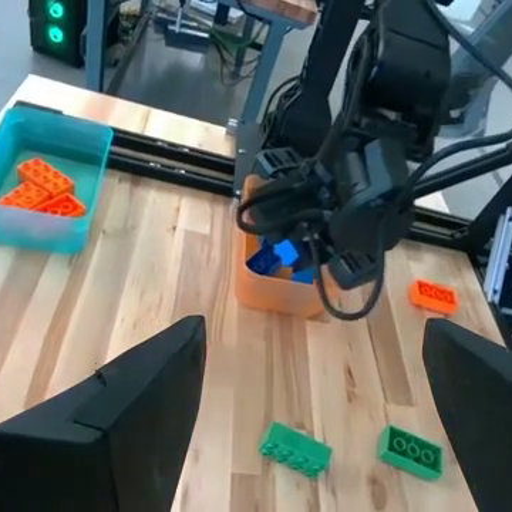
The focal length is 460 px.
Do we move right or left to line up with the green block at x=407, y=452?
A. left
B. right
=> B
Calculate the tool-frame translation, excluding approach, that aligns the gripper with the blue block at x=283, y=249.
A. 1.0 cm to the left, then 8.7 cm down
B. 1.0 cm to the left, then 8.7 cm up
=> A
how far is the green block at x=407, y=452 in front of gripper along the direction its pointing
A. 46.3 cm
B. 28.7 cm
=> B
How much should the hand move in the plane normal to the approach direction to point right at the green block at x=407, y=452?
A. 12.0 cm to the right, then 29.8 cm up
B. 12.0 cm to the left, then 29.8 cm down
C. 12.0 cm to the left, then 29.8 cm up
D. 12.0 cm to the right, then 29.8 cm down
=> D
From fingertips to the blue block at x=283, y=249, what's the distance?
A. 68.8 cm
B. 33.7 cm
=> B
